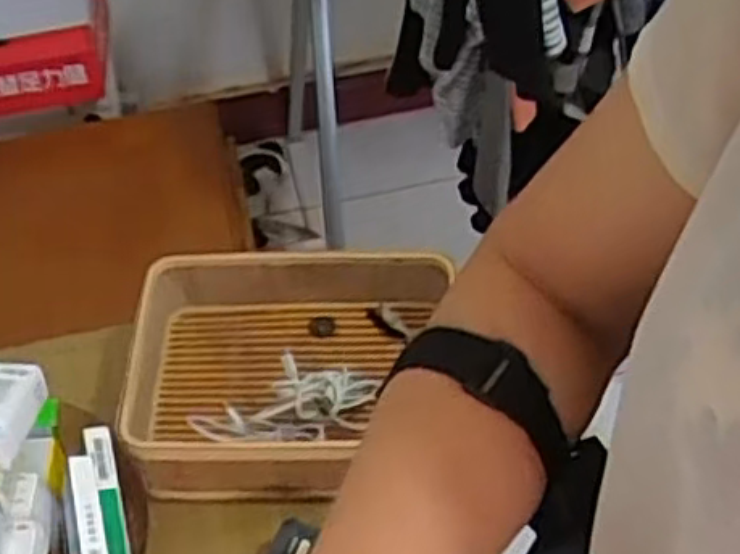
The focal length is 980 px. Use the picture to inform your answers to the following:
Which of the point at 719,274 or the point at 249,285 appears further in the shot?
the point at 249,285

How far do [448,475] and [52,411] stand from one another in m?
0.47

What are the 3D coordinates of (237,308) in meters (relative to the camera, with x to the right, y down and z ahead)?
(-0.127, 0.030, 0.936)

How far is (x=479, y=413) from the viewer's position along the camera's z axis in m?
0.38

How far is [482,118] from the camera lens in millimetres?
1096

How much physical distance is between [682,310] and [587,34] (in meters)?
0.66

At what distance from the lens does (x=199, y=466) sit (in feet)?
2.63

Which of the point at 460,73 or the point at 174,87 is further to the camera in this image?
the point at 174,87

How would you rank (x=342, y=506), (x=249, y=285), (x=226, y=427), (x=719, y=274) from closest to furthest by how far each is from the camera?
(x=719, y=274) < (x=342, y=506) < (x=226, y=427) < (x=249, y=285)

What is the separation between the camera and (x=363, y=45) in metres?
1.84

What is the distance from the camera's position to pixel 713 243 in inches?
11.52

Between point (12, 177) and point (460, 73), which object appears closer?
point (460, 73)

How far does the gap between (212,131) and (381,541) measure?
1.09 meters

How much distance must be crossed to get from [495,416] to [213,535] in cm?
48.9

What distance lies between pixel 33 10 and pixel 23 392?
0.72 meters

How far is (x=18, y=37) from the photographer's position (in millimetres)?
1242

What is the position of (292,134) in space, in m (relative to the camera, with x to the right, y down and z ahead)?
(-0.149, -0.275, 1.883)

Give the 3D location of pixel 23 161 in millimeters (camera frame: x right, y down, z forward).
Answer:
(-468, -155, 1305)

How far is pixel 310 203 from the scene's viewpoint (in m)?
1.82

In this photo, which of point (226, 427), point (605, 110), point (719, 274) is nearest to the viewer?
point (719, 274)

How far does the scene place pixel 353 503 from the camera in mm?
355

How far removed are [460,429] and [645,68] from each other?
0.483 ft

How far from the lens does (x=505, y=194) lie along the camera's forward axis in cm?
108.2
